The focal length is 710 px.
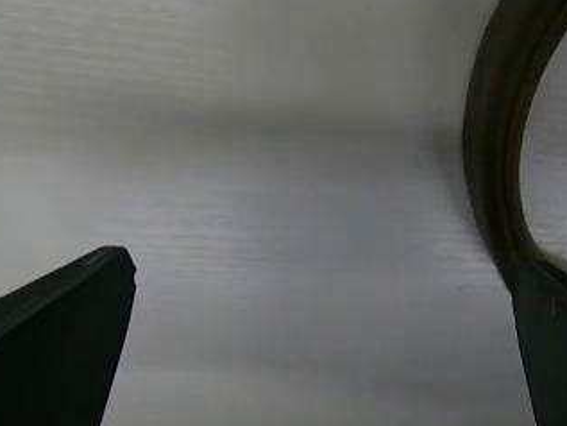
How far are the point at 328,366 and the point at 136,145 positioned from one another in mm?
91

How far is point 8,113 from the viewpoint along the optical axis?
0.197 m

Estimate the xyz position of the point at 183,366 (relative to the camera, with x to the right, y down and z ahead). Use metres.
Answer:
(-0.031, 0.048, 0.225)

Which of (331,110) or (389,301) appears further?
(389,301)

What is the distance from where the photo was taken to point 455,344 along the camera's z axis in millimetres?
223

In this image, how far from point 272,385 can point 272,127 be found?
3.33 inches

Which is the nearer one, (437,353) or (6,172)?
(6,172)

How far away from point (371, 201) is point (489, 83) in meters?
0.050

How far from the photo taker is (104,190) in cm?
20.5

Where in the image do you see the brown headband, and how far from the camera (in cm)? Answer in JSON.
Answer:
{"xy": [499, 111], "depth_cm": 17.2}

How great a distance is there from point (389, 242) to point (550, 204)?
0.050m

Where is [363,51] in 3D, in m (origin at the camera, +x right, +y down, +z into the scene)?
(0.022, -0.044, 0.191)

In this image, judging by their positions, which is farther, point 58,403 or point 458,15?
point 458,15

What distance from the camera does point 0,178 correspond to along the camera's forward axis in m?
0.203

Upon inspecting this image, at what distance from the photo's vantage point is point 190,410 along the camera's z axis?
0.231 m

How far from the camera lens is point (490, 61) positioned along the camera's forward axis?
17.7cm

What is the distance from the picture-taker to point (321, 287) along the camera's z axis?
0.708ft

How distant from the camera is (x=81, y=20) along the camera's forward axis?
188mm
